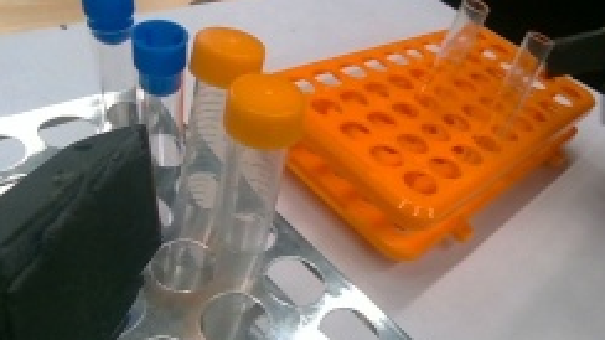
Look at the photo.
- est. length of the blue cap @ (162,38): 22 mm.
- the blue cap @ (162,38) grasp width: 14 mm.
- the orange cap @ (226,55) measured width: 20 mm.
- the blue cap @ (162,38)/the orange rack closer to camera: The blue cap.
